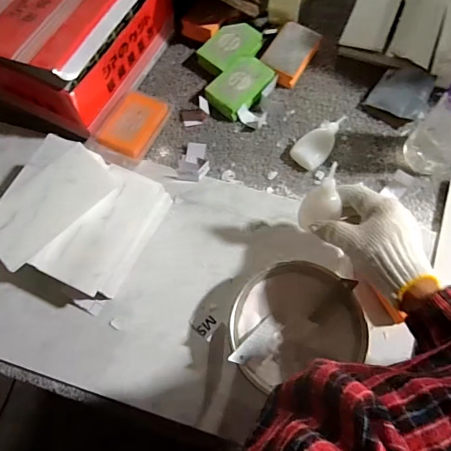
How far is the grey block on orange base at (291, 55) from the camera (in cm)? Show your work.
Endpoints: (313, 30), (278, 84)
Real size: about 10.0 cm
Size in the image = sqrt((313 - 278)^2 + (84 - 30)^2) = 64 px
Focal length: about 390 px
Distance = focal length * real size / size in the image = 390 * 10.0 / 64 = 60.9 cm
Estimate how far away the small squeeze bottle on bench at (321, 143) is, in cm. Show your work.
Endpoints: (294, 161), (346, 117)
Real size: about 9.9 cm
Size in the image = sqrt((346 - 294)^2 + (161 - 117)^2) = 68 px
Distance = focal length * real size / size in the image = 390 * 9.9 / 68 = 56.8 cm
